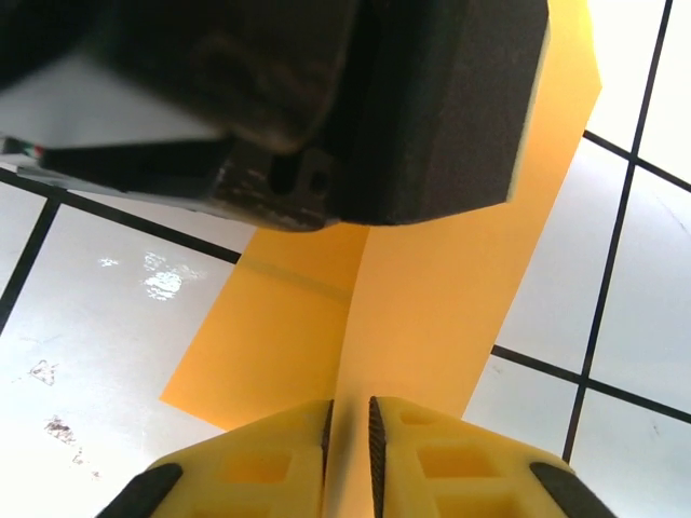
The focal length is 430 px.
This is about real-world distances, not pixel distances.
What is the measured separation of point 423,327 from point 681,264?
0.430 feet

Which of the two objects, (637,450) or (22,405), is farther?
(637,450)

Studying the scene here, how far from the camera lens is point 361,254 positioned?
0.150 meters

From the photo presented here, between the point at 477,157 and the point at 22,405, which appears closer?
the point at 477,157

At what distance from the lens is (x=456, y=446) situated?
70 mm

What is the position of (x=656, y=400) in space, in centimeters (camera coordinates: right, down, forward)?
(13.3, 5.8, 18.0)

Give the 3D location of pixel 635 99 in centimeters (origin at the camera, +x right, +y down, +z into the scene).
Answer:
(13.0, -7.3, 18.9)

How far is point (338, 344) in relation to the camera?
0.145 m

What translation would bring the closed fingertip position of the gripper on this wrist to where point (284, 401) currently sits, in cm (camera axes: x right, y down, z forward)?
(-2.2, 1.1, 4.6)

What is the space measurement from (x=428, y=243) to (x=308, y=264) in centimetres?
4.4

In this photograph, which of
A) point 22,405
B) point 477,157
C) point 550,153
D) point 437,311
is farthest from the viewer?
point 550,153

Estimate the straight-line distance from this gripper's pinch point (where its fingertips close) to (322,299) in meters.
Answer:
0.057

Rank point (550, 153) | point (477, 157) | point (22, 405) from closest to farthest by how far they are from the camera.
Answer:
1. point (477, 157)
2. point (22, 405)
3. point (550, 153)

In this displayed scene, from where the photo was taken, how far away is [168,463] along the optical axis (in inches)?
2.55

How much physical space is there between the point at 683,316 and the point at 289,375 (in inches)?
6.90

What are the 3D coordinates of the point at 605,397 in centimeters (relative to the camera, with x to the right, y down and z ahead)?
(10.6, 5.5, 17.3)

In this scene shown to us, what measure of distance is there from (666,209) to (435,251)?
118 mm

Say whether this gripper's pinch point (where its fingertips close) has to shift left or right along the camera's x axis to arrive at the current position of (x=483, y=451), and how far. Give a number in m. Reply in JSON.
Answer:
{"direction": "right", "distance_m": 0.020}

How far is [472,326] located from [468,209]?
0.332 ft

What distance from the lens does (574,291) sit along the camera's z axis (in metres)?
0.173

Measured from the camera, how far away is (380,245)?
15.0 centimetres

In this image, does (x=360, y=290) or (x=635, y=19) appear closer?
(x=360, y=290)

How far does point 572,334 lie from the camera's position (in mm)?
171

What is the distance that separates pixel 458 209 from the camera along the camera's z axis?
0.062 meters

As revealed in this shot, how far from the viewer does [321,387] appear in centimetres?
14.3

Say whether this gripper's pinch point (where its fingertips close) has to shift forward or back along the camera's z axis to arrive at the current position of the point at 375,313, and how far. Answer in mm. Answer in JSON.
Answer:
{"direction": "forward", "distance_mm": 54}
